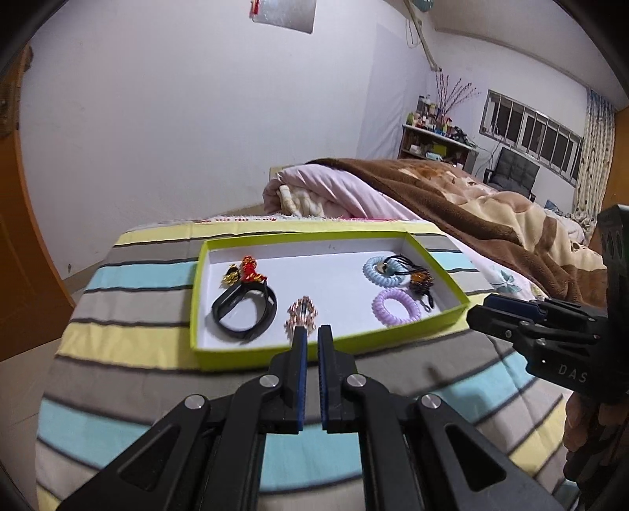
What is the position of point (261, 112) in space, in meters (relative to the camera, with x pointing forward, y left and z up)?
(1.055, 0.261, 0.830)

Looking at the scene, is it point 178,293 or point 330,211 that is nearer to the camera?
point 178,293

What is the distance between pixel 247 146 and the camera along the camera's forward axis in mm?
1132

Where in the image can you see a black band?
(244, 311)

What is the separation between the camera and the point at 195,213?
3.767 feet

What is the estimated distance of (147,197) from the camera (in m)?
0.910

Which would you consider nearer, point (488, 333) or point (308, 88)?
point (488, 333)

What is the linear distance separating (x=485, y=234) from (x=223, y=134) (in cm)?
118.1

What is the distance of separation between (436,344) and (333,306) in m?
0.118

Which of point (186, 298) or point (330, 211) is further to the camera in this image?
point (330, 211)

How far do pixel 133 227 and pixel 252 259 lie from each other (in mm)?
1038

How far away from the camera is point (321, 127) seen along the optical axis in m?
1.370

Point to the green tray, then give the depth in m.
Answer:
(195, 311), 0.188 m

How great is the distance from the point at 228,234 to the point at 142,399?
0.819 ft

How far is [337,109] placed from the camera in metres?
1.363

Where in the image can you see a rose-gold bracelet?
[302,313]

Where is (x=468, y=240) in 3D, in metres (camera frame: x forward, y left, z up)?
(0.547, -0.422, 0.080)

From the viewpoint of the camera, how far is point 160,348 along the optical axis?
18.1cm

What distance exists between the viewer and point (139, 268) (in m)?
0.255

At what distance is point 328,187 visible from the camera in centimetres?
59.0

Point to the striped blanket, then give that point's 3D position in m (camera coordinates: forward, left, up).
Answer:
[130,342], at (0.175, 0.172, -0.069)
